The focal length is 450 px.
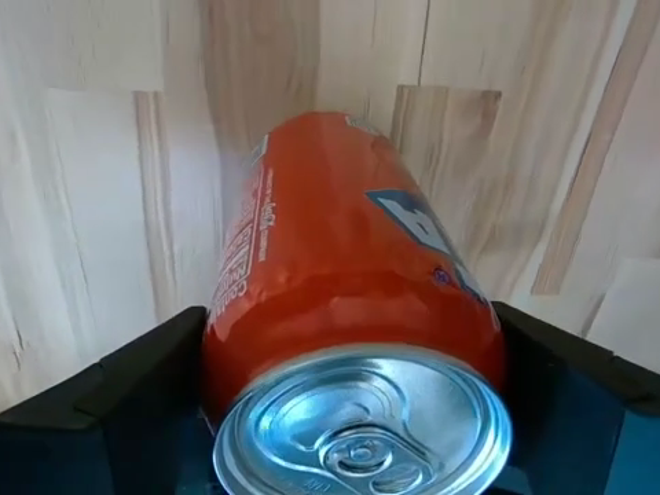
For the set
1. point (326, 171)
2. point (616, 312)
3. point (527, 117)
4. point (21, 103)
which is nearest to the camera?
point (326, 171)

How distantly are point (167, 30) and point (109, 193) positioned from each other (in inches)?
2.61

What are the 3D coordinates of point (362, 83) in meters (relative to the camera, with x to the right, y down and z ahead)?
(0.012, -0.062, 0.171)

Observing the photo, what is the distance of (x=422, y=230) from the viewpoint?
0.091 meters

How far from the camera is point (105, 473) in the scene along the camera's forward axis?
0.197 ft

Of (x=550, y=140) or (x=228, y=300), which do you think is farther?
(x=550, y=140)

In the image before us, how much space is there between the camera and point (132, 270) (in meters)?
0.191

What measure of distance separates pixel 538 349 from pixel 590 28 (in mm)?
152

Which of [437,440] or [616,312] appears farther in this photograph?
[616,312]

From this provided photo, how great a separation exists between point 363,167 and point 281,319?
5.6 cm

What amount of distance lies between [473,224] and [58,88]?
0.587 feet

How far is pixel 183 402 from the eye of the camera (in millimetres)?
86

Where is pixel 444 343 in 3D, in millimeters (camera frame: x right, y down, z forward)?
(18, 15, 72)

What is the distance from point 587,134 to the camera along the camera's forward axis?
19.8 cm

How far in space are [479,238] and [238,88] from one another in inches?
5.02

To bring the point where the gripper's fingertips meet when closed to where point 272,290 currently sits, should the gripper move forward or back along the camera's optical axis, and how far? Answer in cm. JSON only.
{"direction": "back", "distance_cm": 3.5}

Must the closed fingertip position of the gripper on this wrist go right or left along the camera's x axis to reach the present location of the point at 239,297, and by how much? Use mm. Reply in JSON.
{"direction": "left", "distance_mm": 19}

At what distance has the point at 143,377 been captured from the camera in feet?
0.231

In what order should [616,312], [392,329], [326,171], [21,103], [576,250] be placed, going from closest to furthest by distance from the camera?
[392,329] < [326,171] < [21,103] < [576,250] < [616,312]

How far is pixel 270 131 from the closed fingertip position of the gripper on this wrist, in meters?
0.094

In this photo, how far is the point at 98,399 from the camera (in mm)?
61

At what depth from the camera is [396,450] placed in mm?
77

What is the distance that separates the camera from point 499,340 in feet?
0.275

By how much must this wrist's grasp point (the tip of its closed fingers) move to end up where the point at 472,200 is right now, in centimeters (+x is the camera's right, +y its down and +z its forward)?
(6.1, -4.1, 9.4)

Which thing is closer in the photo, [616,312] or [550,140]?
[550,140]

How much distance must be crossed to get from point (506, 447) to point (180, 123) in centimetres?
14.8

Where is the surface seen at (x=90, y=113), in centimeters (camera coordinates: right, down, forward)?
(-8.9, -4.9, 15.8)
